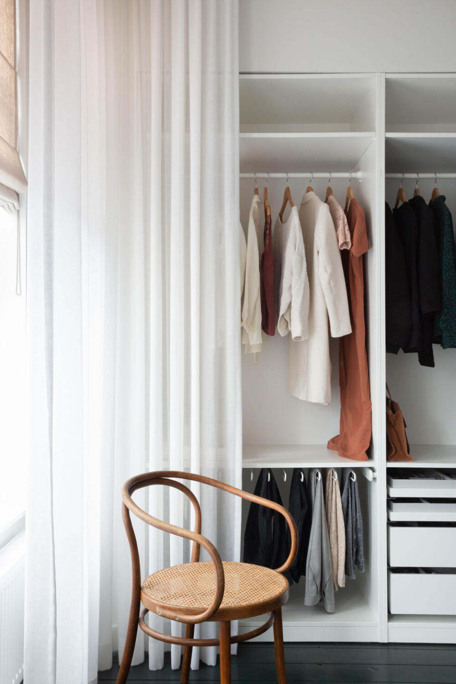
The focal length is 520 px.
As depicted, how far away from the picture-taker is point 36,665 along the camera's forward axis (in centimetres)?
153

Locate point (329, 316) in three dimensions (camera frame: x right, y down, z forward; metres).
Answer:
(0.45, -0.11, 2.28)

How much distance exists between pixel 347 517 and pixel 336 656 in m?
0.55

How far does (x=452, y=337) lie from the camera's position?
7.59ft

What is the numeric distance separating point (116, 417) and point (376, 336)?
1142 millimetres

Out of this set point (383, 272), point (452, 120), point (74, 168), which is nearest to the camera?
point (74, 168)

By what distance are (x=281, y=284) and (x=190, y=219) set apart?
0.55 meters

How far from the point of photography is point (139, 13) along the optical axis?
6.59ft

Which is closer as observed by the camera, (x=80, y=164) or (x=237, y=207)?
(x=80, y=164)

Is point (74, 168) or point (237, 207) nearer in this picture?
point (74, 168)

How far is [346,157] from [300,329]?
94cm

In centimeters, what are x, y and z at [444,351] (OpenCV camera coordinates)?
(115, 5, 275)

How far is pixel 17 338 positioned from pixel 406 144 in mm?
1874

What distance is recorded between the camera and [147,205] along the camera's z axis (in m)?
2.02

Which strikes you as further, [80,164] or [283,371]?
[283,371]

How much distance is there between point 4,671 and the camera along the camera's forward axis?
5.01 ft

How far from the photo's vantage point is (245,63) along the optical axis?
2.16 meters

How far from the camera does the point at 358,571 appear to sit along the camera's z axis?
256cm

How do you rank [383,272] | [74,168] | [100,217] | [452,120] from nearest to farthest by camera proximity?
[74,168] < [100,217] < [383,272] < [452,120]

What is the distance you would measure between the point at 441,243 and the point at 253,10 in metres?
1.30

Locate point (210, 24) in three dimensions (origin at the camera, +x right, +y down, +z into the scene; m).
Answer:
(-0.07, -1.25, 2.04)

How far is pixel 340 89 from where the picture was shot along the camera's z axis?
89.9 inches

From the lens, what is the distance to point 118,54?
6.48 feet
